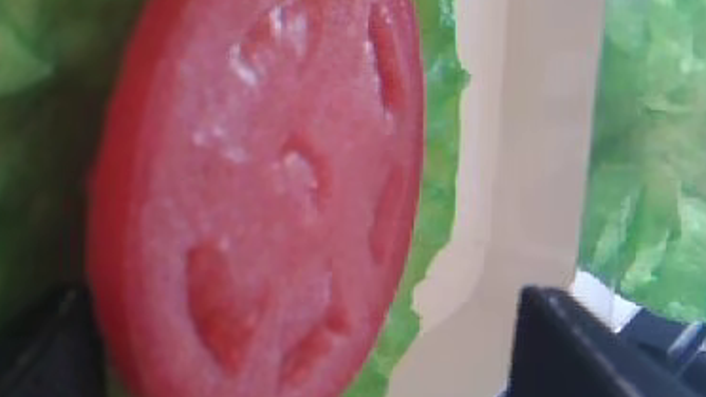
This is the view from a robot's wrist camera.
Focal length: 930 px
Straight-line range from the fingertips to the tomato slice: 21 millimeters.
